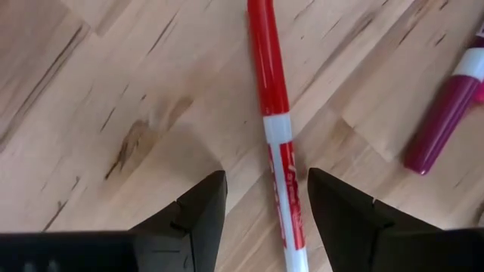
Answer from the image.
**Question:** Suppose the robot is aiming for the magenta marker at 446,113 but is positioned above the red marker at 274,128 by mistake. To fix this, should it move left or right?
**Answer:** right

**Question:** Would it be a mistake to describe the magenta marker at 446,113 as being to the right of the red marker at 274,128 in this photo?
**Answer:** no

